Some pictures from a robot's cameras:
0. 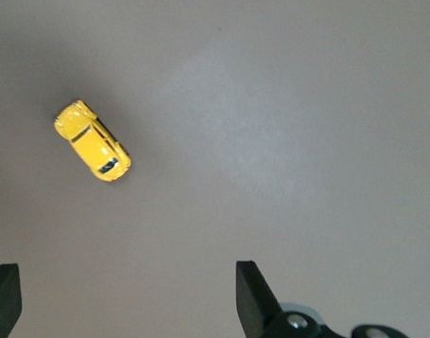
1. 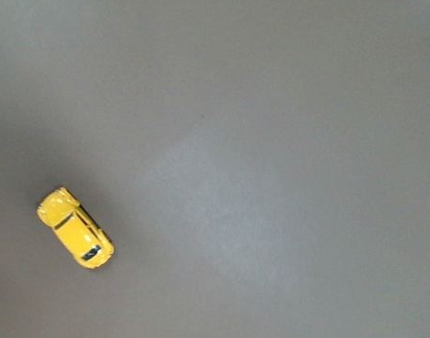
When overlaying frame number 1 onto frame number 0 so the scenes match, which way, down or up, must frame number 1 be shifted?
up
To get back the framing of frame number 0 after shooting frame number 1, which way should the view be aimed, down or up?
down
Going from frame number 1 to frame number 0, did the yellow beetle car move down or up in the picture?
up
